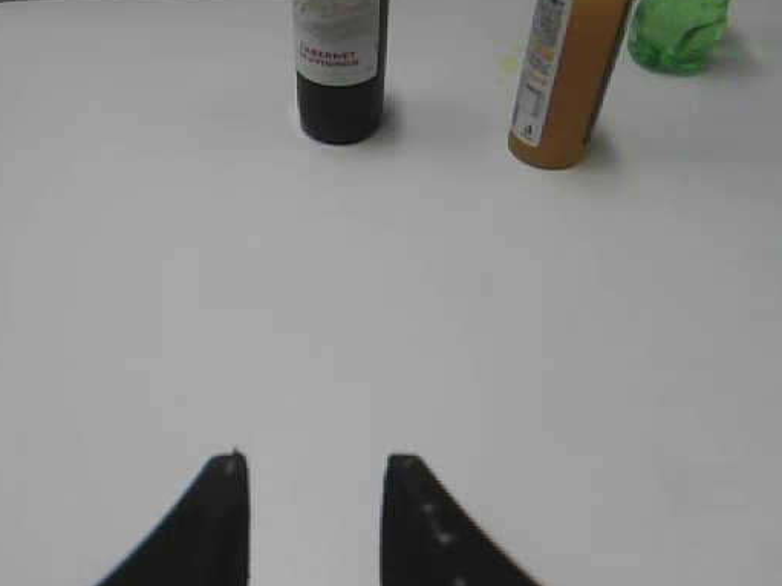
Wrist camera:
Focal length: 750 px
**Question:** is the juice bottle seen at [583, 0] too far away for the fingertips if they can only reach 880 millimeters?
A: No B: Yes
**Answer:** A

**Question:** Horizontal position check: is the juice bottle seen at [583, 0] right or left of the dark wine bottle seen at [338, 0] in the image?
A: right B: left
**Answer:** A

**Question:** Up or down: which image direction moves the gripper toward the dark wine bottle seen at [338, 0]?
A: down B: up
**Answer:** B

